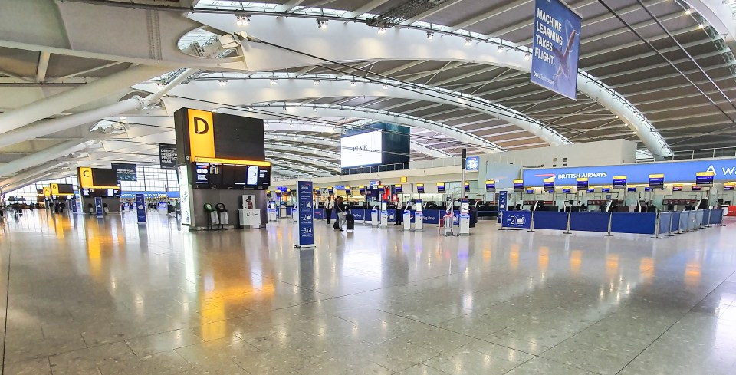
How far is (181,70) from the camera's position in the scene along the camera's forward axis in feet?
54.2

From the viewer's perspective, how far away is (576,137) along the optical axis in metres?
38.9

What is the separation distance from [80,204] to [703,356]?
48477mm

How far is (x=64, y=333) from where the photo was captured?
3367 millimetres

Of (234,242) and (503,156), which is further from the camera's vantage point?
(503,156)

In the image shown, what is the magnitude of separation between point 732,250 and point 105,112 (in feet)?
80.6

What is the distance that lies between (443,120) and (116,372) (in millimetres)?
33818

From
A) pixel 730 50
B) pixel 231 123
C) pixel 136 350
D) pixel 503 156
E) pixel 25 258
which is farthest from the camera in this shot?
pixel 503 156

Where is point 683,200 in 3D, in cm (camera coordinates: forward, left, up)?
(1992, -1770, -73)

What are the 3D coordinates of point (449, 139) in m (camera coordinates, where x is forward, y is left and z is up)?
(42.16, -9.69, 5.64)

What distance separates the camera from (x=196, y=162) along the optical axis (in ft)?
44.3

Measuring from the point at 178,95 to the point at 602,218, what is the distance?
20.0 metres

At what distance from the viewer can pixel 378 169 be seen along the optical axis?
34.6 meters

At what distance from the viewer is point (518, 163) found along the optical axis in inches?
1053

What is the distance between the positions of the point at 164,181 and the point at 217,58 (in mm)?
70357

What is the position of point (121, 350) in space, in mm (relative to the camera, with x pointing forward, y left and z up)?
(2996, 2080, -1371)

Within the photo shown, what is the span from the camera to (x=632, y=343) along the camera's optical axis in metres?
3.14

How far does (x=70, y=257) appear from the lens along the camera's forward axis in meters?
7.75

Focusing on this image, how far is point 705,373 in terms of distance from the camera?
2609 millimetres

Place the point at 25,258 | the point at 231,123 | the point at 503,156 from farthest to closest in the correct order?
the point at 503,156, the point at 231,123, the point at 25,258

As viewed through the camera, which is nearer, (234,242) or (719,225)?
(234,242)

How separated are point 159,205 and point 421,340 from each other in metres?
35.3

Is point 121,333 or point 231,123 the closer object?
point 121,333
